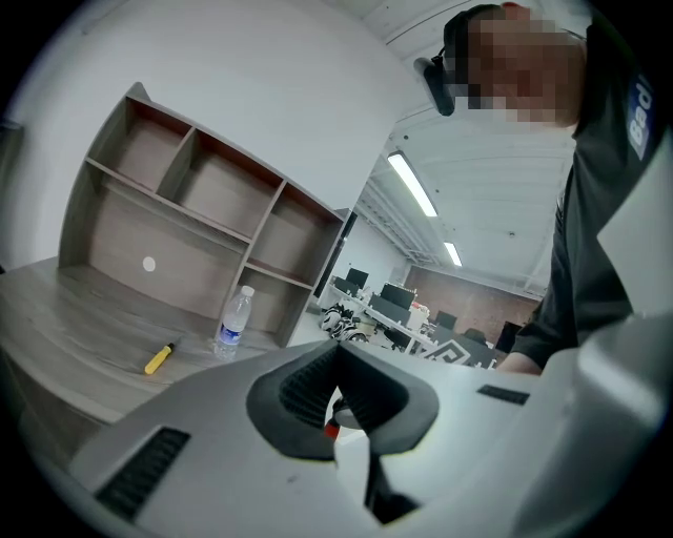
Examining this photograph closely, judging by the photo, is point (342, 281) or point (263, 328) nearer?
point (263, 328)

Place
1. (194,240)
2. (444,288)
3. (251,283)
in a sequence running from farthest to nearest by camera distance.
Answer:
(444,288), (251,283), (194,240)

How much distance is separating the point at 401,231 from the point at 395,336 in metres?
2.607

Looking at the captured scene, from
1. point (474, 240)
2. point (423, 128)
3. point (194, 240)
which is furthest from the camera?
point (474, 240)

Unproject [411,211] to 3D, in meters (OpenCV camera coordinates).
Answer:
(1.495, -1.111, 2.955)

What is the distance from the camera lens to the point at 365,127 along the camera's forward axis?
0.651 meters

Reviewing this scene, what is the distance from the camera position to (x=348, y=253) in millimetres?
3900

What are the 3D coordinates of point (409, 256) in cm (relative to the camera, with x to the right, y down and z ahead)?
(222.0, -29.6, 466.2)

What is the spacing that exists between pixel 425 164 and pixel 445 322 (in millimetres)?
3901

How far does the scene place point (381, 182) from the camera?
254.8cm

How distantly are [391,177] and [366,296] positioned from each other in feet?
7.279

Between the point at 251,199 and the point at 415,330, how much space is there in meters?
2.430

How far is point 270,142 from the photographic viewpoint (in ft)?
1.493

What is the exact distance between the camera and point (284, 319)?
617 mm

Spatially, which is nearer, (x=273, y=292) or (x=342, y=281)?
(x=273, y=292)

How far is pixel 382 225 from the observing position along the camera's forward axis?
3953 millimetres

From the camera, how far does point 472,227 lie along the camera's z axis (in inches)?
93.45

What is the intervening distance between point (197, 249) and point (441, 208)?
126.50 inches

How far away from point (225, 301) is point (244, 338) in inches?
6.25

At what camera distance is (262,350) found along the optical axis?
48.0 centimetres

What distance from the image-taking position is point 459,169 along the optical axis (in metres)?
1.552

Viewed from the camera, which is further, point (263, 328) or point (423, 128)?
point (423, 128)

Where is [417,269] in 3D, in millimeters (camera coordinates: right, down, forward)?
(2602, 101, 4833)
